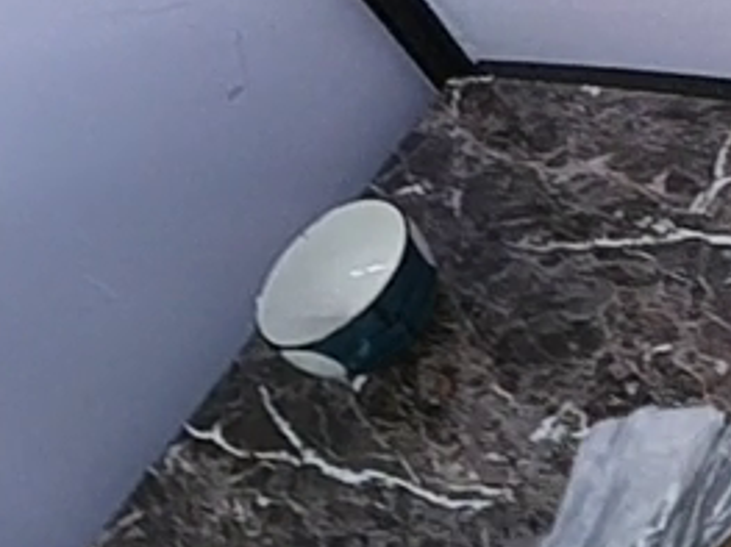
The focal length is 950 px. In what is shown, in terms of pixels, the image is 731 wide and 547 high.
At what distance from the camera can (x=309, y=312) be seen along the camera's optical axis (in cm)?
56.1

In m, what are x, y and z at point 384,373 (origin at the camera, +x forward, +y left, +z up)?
(0.584, -0.012, -0.061)

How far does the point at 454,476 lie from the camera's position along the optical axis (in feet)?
1.642

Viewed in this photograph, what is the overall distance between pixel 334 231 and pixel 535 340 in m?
0.150

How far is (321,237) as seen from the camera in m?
0.605

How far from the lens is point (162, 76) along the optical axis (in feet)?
2.207

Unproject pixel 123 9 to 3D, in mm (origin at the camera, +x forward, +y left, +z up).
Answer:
(646, 167, 190)

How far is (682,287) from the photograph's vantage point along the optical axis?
0.486 metres

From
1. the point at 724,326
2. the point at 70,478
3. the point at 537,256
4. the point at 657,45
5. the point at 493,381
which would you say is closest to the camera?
the point at 724,326

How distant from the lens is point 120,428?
696 millimetres

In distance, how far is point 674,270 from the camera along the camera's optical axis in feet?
1.630

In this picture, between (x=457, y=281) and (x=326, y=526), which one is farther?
(x=457, y=281)

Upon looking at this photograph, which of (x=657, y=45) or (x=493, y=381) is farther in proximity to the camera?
(x=657, y=45)

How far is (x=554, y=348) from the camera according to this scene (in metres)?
0.515

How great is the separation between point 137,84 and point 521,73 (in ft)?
0.931

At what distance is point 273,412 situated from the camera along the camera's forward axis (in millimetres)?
628

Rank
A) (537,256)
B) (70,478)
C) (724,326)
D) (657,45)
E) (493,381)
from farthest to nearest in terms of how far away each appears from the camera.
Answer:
(70,478), (657,45), (537,256), (493,381), (724,326)

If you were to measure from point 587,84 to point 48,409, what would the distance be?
45.0 centimetres

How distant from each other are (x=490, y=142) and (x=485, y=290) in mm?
140

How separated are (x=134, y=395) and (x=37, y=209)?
0.162 m

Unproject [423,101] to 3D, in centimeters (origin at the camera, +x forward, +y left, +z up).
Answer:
(81.1, -5.1, 14.8)

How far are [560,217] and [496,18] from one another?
0.213 m

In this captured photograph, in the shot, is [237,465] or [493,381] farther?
[237,465]
